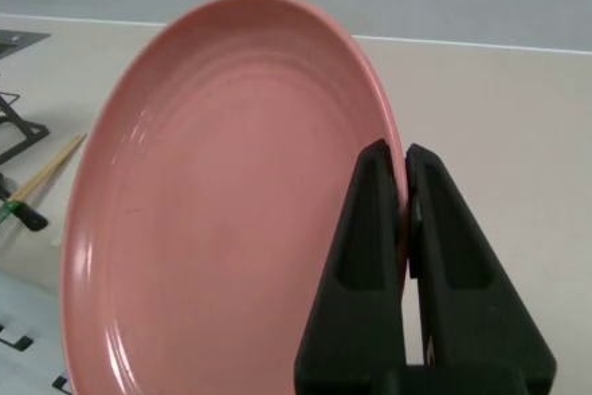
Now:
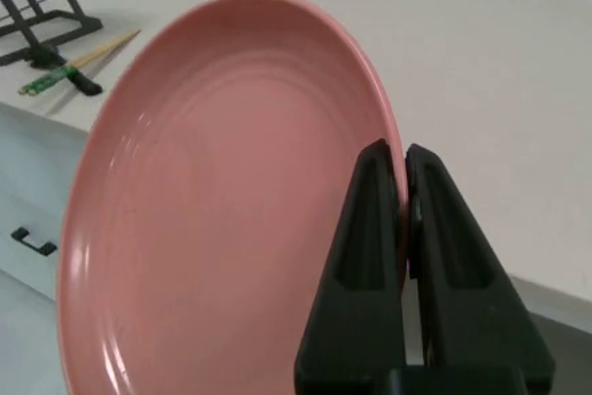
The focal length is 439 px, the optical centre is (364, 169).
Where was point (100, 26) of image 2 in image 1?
[46, 132]
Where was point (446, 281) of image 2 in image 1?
on the gripper
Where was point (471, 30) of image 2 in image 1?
[408, 109]
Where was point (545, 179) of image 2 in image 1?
hidden
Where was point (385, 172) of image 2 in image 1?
on the gripper
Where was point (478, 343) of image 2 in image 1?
on the gripper
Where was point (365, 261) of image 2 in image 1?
on the gripper
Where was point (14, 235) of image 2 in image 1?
out of view
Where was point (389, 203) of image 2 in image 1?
on the gripper
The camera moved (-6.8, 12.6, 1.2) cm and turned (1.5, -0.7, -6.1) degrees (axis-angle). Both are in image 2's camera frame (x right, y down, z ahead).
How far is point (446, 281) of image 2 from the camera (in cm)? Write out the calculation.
Match in image 1: it moves with the camera, so can't triangulate
Estimated depth ≈ 8.1 cm
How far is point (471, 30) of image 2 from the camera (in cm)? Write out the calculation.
Match in image 1: (408, 109)
Lens distortion: small
Without the rotation = (408, 109) rotated by (-1.5, 0.7, 6.1) degrees = (419, 126)
Disparity in y = 126 - 30 = 96 px
Pixels from centre = 126 - 169 = -43 px
Depth = (focal length * move down - pixels from centre * move ahead) / disparity = (439 * 12.6 - (-43) * 1.2) / 96 = (5531.4 - (-51.6)) / 96 = 5583 / 96 = 58.2 cm
